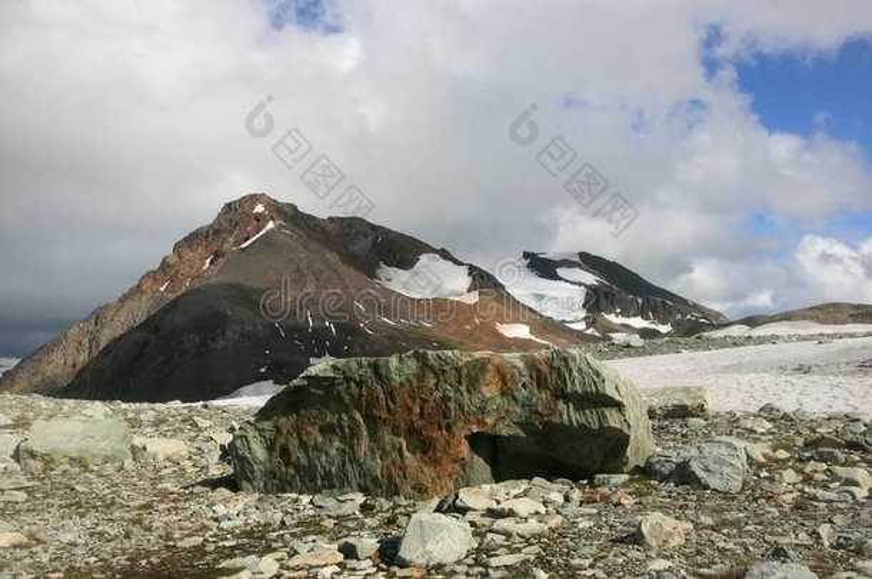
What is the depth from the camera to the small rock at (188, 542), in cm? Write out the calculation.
Edge pixels: (175, 544), (203, 539)
Real span parallel to the image plane: about 41.2 cm
Apparent span = sqrt((203 - 175)^2 + (544 - 539)^2) = 28 px
Focal length: about 710 px
Distance from the camera = focal length * real span / apparent span = 710 * 41.2 / 28 = 1044.7 cm
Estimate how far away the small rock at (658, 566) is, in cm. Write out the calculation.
Edge pixels: (647, 567), (673, 564)
Real span parallel to the image plane: about 28.0 cm
Apparent span = sqrt((673 - 647)^2 + (567 - 564)^2) = 26 px
Distance from the camera = focal length * real span / apparent span = 710 * 28.0 / 26 = 764.6 cm
